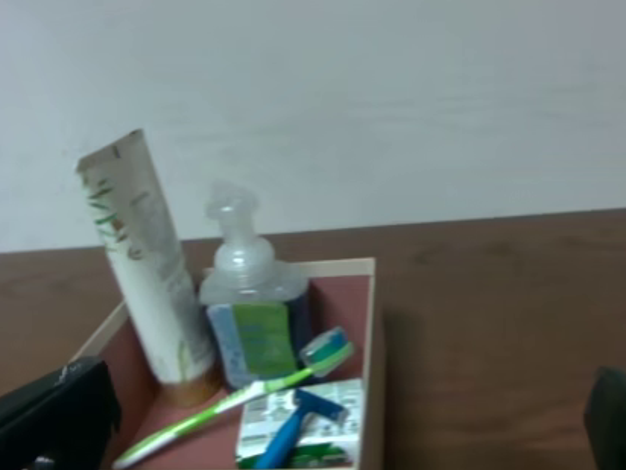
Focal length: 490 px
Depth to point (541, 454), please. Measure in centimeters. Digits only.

30.3

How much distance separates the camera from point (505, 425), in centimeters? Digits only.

32.6

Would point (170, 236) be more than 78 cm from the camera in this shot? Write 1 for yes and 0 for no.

0

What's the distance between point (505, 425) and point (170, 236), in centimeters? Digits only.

26.4

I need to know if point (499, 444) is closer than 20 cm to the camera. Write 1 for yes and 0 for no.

0

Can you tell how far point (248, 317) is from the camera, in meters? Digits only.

0.344

